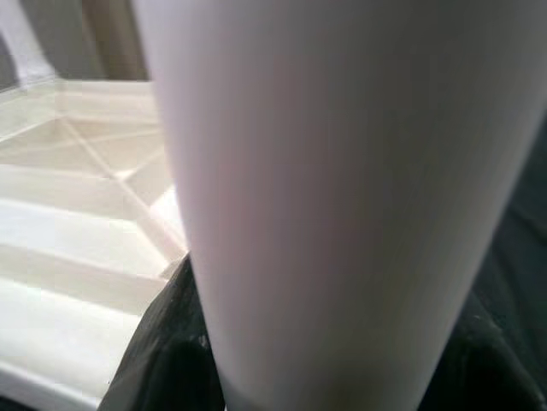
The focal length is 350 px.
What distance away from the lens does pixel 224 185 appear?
2.10 inches

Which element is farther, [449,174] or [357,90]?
[449,174]

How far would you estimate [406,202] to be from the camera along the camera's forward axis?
0.05 metres

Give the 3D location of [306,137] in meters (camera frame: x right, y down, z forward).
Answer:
(0.004, -0.008, 0.045)

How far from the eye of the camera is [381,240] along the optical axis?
0.05 m

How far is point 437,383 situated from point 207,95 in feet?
0.20

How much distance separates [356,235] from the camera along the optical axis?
0.05 metres

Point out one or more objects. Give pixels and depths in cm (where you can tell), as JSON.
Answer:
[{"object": "thick white table leg", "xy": [343, 187], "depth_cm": 4.8}, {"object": "upturned table", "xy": [77, 223]}]

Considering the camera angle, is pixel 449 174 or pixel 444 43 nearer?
pixel 444 43

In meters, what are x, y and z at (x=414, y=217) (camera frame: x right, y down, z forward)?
(0.022, 0.003, 0.055)

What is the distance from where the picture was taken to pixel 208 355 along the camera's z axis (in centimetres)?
6.1

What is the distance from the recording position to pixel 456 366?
0.06m

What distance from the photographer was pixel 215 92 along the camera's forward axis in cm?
5.0

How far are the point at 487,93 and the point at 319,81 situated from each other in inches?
1.17

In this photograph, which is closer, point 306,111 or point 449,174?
point 306,111

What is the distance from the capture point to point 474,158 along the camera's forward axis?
7.0cm
